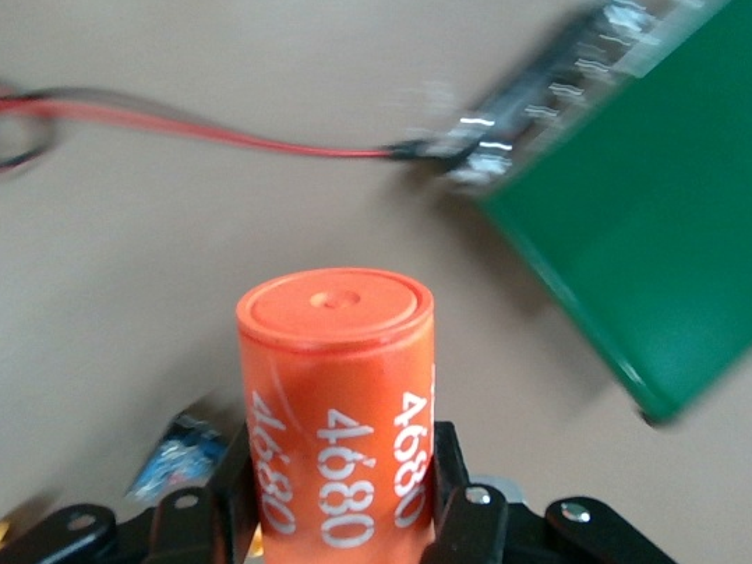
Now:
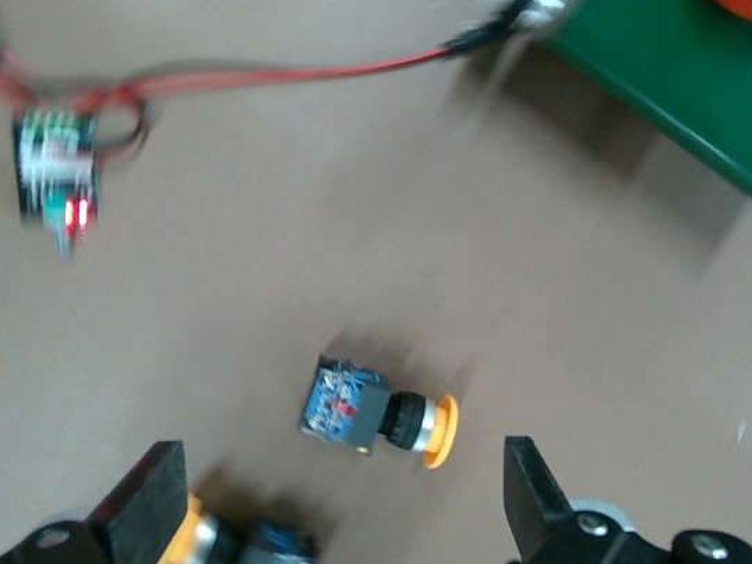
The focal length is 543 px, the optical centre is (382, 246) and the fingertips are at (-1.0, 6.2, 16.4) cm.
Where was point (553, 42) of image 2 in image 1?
[486, 202]
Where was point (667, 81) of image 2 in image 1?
[578, 266]
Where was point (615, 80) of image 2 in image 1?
[532, 253]
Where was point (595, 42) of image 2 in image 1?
[522, 216]
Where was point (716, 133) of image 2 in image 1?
[602, 314]
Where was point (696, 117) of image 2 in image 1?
[590, 299]
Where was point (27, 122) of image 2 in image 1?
out of view
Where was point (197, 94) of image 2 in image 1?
[114, 128]
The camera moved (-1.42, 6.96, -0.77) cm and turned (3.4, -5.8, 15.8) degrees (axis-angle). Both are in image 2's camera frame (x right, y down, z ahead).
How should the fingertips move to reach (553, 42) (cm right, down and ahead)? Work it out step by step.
In image 1: (486, 202)
Lens distortion: small
Without the rotation = (486, 202) rotated by (-3.4, 5.8, -15.8) degrees = (531, 199)
Disparity in y = 199 - 42 = 157 px
Pixels from centre = 199 - 246 = -47 px
Depth = (focal length · move down - pixels from centre · move ahead) / disparity = (543 · 6.96 - (-47) · (-0.77)) / 157 = (3779.28 - 36.19) / 157 = 3743.09 / 157 = 23.8 cm
Right of the camera = (x - centre x) · depth / focal length = (553 - 382) · 23.8 / 543 = 7.5 cm
Down from the camera = (y - centre y) · depth / focal length = (42 - 246) · 23.8 / 543 = -8.9 cm
Offset = (right, down, depth) - fingertips = (7.5, -8.9, 23.8) - (-1.0, 6.2, 16.4) = (8.5, -15.1, 7.4) cm
Between the fingers? no
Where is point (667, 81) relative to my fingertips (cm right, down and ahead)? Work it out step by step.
In image 1: (578, 266)
Lens distortion: small
Without the rotation = (578, 266) rotated by (-3.4, 5.8, -15.8) degrees = (645, 235)
Disparity in y = 235 - 81 = 154 px
Pixels from centre = 235 - 246 = -11 px
Depth = (focal length · move down - pixels from centre · move ahead) / disparity = (543 · 6.96 - (-11) · (-0.77)) / 154 = (3779.28 - 8.47) / 154 = 3770.81 / 154 = 24.5 cm
Right of the camera ≈ 13.0 cm
Down from the camera ≈ -7.5 cm
Offset = (right, down, depth) - fingertips = (13.0, -7.5, 24.5) - (-1.0, 6.2, 16.4) = (14.0, -13.7, 8.1) cm
Between the fingers? no
